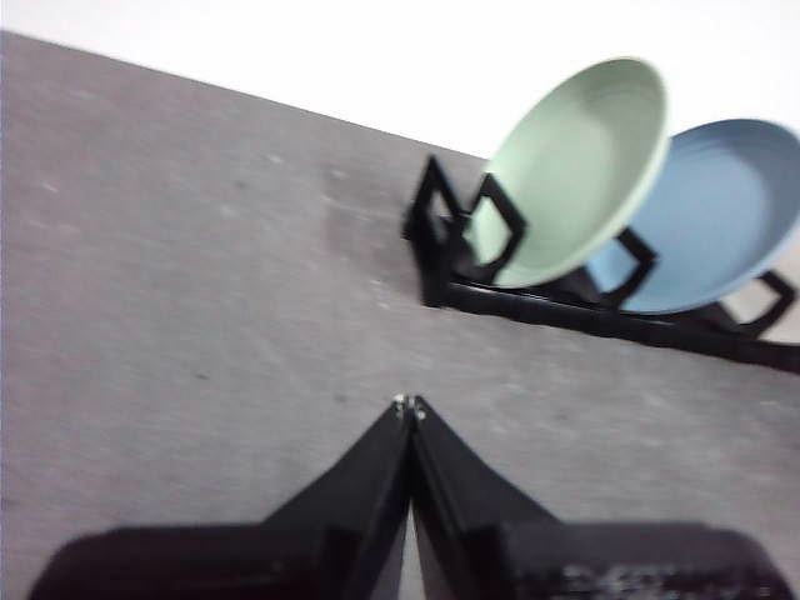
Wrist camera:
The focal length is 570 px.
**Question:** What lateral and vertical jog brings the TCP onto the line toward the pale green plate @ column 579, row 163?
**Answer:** 5.5 inches to the right / 0.6 inches up.

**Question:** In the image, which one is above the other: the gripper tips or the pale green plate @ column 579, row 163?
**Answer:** The pale green plate @ column 579, row 163.

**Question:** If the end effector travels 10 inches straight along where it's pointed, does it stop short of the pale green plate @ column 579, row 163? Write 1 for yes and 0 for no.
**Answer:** 1

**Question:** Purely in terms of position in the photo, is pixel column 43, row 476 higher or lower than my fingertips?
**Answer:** Lower.

